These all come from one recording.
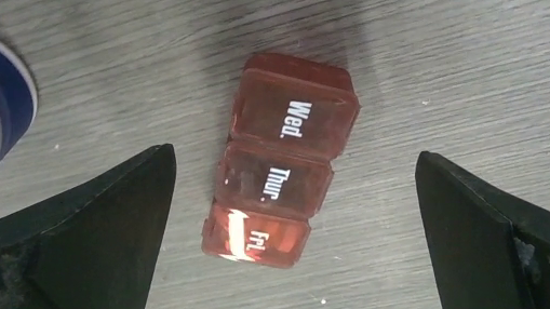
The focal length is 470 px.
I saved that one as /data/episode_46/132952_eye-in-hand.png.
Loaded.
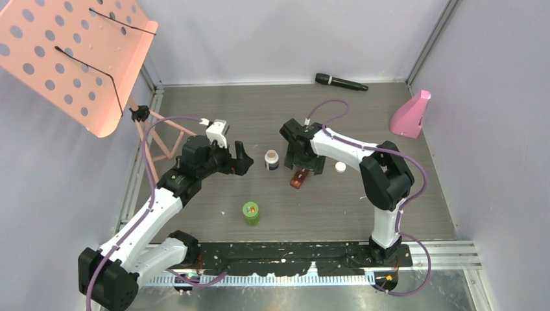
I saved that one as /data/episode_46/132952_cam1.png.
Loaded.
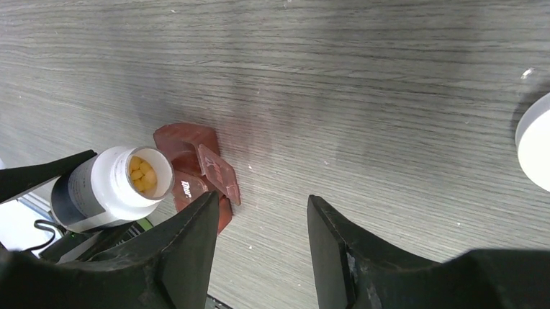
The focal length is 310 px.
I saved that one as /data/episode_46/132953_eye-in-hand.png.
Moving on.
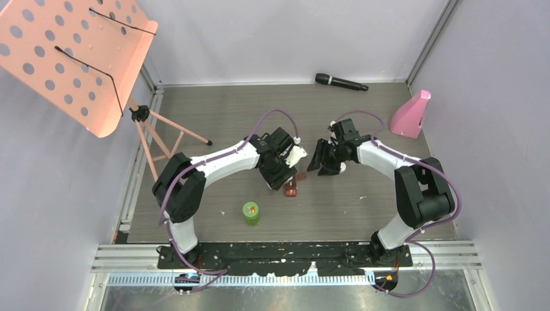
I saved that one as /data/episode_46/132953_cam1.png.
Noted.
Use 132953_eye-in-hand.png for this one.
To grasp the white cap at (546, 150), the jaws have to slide right.
